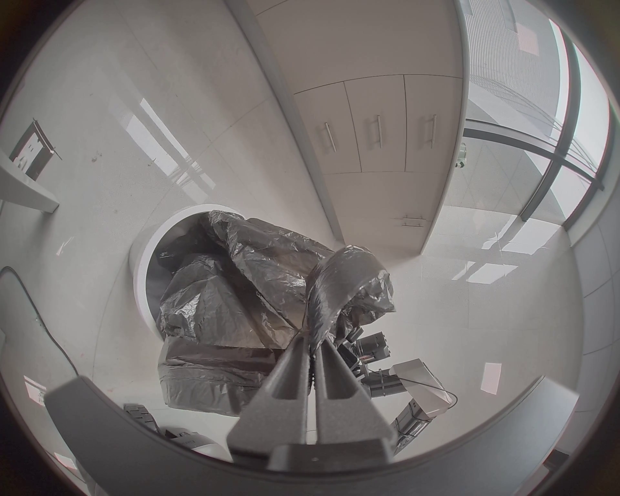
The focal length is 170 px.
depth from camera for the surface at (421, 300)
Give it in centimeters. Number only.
108.6
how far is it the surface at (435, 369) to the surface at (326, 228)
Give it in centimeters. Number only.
134.7
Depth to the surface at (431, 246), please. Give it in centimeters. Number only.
125.5
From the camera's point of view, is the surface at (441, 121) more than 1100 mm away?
No
